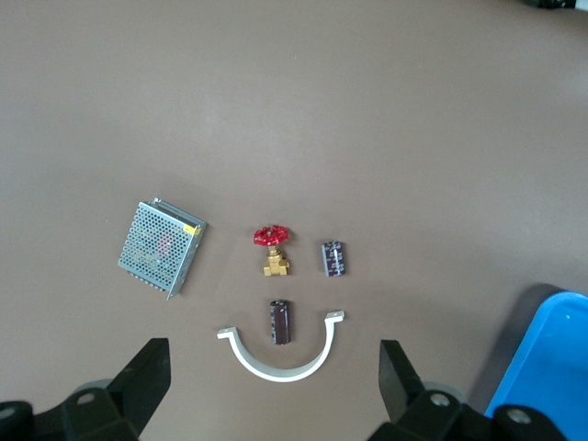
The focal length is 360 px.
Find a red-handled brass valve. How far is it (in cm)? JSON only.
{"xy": [270, 236], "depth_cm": 50.8}
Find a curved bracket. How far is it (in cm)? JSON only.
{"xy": [272, 374], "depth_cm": 55.4}
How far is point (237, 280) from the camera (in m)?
0.57
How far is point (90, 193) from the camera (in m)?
0.60
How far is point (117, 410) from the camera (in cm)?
10.2
